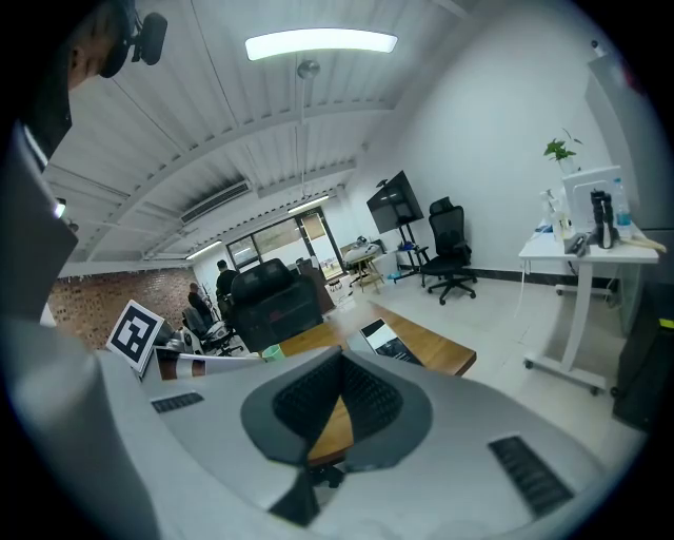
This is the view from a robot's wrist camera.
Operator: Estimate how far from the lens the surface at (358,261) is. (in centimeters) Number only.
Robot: 268.8
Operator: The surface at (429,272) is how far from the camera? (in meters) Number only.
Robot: 1.633
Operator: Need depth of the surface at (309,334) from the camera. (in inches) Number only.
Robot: 27.1
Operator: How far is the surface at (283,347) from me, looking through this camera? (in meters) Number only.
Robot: 0.646
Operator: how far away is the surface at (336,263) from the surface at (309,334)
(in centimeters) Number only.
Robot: 385.9
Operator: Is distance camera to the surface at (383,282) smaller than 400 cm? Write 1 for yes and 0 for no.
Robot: 1
